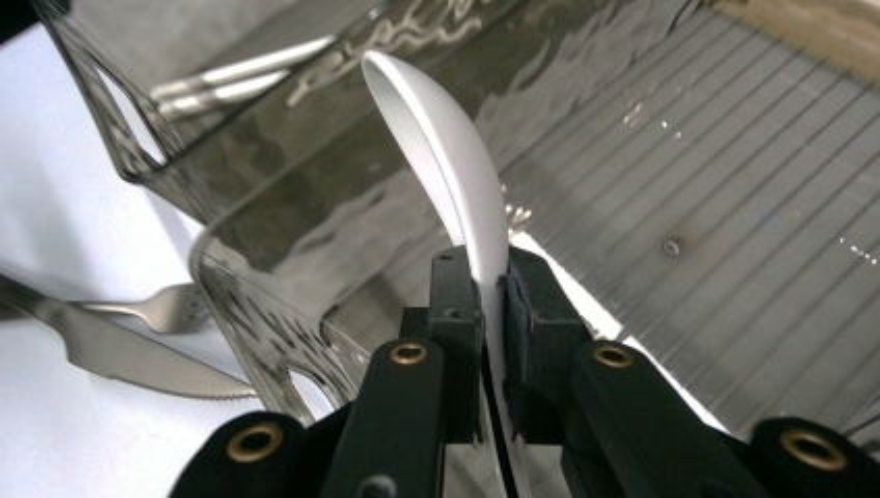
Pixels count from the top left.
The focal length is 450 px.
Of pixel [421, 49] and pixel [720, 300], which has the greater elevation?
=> pixel [421, 49]
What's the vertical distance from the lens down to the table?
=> approximately 17.2 centimeters
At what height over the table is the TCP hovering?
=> approximately 6.7 centimeters
